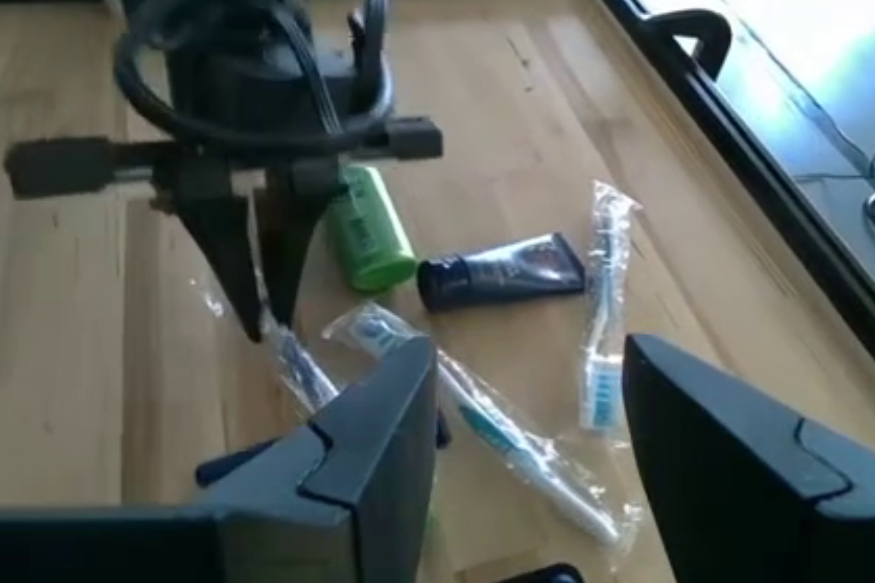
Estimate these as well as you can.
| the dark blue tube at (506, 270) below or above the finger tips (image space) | Above. |
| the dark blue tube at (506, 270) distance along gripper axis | 25.2 cm. |
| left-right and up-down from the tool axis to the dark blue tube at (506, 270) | Right: 0.5 cm; down: 9.3 cm. |
